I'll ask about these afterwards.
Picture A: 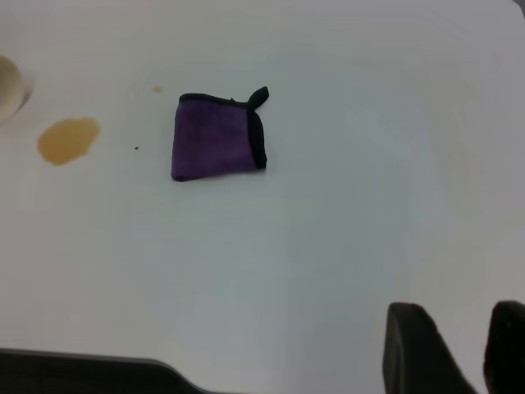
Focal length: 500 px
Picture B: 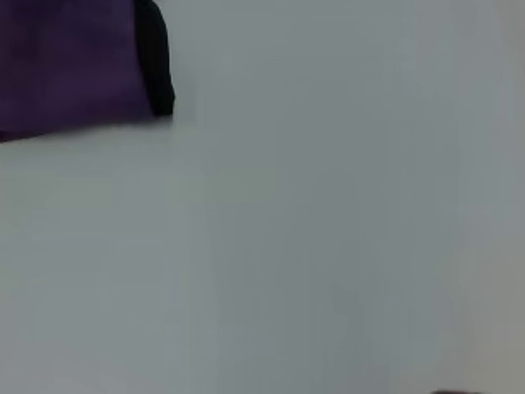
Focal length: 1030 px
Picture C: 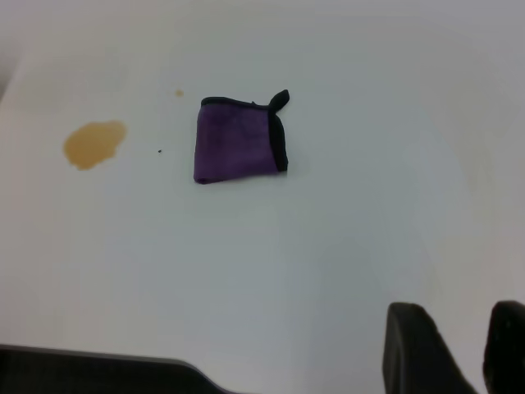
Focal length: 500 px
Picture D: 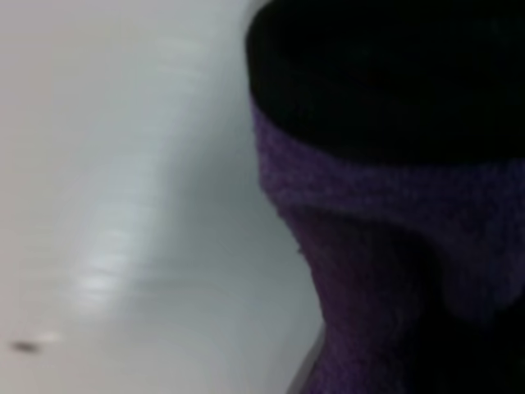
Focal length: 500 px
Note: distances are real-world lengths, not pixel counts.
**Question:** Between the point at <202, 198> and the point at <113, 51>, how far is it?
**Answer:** 3.2cm

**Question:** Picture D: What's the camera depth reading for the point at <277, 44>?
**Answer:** 8.5cm

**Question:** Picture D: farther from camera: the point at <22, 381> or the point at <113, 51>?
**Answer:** the point at <22, 381>

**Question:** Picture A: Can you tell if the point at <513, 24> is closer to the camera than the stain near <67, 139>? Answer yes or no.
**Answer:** no

